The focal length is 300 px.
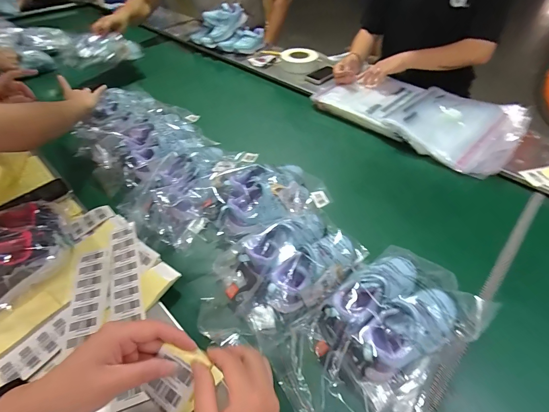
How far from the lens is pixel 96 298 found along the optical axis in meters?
0.492

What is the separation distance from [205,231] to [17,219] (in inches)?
12.95

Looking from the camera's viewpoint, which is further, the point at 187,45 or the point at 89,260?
the point at 187,45

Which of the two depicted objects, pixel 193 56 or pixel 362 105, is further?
pixel 193 56

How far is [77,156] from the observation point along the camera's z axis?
82.0cm

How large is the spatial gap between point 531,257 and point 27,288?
100.7 cm

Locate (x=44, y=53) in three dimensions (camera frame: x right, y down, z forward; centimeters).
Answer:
(-91.0, -60.4, 117.0)

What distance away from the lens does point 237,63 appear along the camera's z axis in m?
1.244

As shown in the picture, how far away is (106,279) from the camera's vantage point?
518mm

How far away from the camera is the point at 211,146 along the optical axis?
0.775 meters

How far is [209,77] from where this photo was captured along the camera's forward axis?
4.334ft

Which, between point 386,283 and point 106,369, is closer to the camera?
point 106,369

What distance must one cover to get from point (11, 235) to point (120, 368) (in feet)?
1.244

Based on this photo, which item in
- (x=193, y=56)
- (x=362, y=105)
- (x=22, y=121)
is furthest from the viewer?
(x=193, y=56)

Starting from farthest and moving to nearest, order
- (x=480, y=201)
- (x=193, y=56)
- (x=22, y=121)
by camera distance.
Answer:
(x=193, y=56), (x=480, y=201), (x=22, y=121)

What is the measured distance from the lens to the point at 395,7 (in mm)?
1084

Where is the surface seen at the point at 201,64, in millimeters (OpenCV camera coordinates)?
(-326, -628, 1310)

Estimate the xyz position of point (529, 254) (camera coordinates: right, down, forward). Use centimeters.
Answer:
(58.0, 11.0, 67.0)

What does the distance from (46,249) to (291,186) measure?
0.439 m

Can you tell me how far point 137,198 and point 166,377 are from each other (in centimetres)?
43.0

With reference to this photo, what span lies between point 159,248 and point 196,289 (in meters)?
0.127

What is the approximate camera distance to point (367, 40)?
106.5cm

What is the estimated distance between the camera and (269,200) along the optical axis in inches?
23.86
